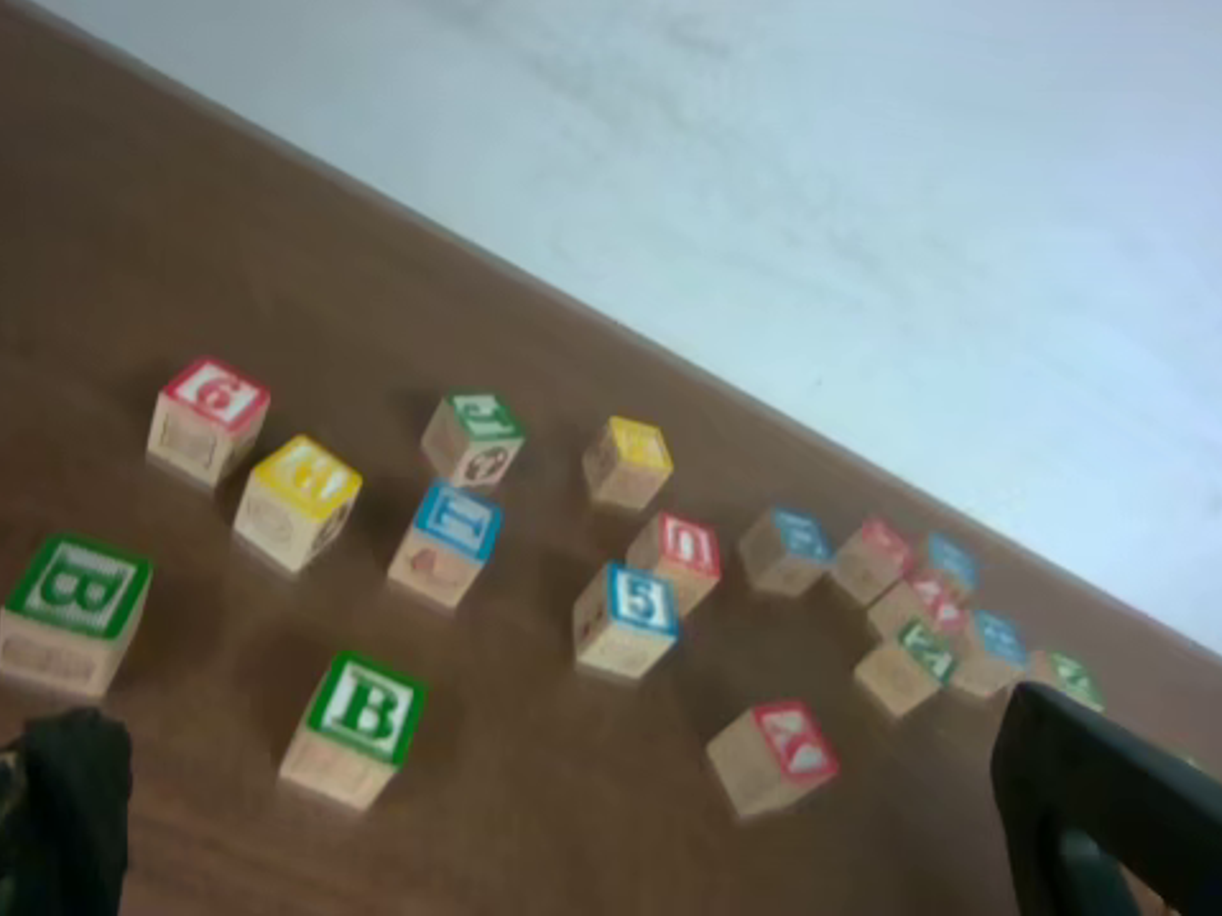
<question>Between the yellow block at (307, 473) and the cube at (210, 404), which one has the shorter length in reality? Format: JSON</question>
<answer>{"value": "yellow block"}</answer>
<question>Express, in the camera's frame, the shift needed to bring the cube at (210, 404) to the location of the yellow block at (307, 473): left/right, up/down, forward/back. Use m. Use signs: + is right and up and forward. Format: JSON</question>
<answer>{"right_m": 0.036, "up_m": -0.025, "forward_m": -0.003}</answer>
